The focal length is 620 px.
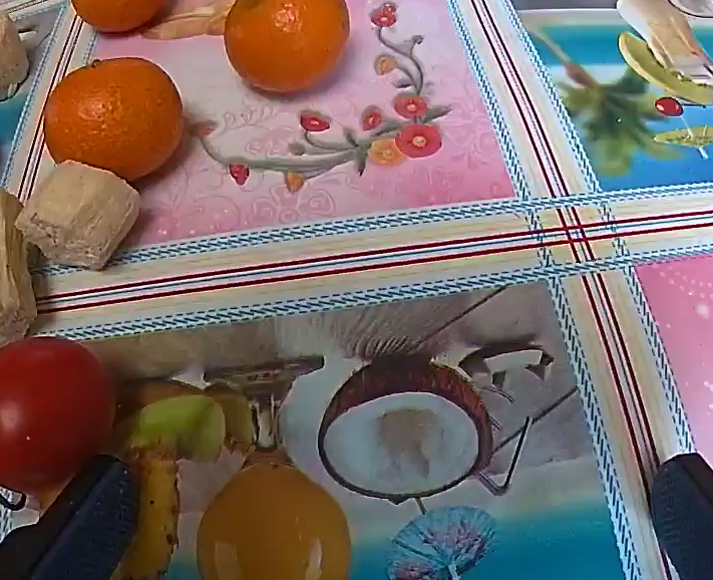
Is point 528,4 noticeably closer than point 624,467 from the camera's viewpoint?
No

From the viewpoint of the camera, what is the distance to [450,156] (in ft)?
0.511

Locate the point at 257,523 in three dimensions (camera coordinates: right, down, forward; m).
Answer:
(-0.019, 0.044, 0.110)

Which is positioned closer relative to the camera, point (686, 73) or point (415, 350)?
point (415, 350)

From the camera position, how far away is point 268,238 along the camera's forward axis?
0.477ft

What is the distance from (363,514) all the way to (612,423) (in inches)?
2.08

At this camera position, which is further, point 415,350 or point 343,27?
point 343,27

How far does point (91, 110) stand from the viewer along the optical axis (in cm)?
13.4

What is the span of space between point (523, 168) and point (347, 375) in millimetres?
72

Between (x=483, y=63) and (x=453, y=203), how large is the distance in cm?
5.7

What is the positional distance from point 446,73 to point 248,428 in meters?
0.116

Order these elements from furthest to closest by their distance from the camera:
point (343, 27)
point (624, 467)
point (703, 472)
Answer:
point (343, 27)
point (624, 467)
point (703, 472)

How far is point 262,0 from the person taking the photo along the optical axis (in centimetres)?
15.0

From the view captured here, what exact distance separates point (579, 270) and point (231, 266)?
0.080m

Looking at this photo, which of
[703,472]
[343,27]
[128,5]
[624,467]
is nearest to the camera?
[703,472]

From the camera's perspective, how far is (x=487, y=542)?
0.106m

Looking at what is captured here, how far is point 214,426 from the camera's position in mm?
121

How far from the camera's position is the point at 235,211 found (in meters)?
0.150

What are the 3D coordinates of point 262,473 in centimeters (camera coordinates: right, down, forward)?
(-1.9, 3.6, 11.6)

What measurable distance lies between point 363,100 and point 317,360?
0.080 m

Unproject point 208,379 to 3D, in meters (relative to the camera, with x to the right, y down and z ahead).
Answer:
(-0.031, 0.019, 0.127)

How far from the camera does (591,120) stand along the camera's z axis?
0.161 meters

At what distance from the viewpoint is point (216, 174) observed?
0.158 m
